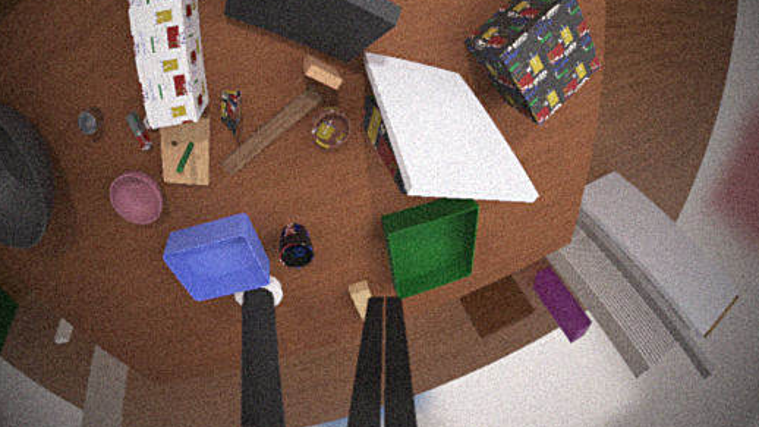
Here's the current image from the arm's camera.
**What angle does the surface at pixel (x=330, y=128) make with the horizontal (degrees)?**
Approx. 0 deg

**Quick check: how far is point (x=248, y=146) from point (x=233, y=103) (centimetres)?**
Approx. 7.8 cm

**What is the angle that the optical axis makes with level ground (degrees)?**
Approx. 48 deg

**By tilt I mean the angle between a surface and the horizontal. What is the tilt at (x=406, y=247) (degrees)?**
Approx. 0 deg

